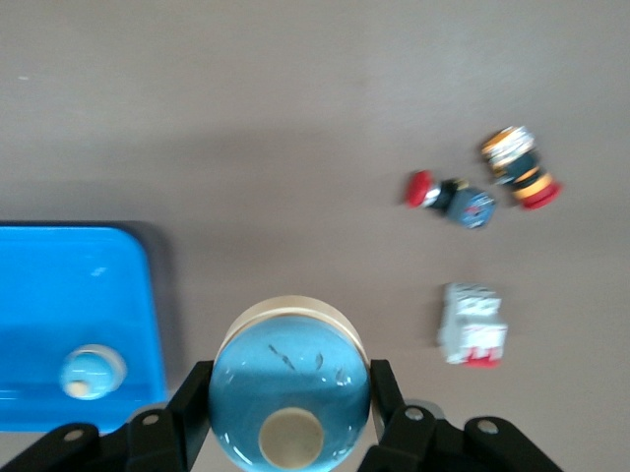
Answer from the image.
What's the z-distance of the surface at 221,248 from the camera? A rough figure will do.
42 centimeters

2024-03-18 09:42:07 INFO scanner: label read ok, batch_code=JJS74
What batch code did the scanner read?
The scanner read batch code JJS74.

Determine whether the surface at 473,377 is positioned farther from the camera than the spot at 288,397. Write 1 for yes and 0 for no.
1

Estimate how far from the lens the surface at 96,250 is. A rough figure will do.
42 centimeters

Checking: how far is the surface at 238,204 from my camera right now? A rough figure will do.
40 centimeters

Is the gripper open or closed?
Closed around an object

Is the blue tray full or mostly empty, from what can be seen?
Mostly empty

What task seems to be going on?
Sorting small items into a tray

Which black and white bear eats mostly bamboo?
The giant panda

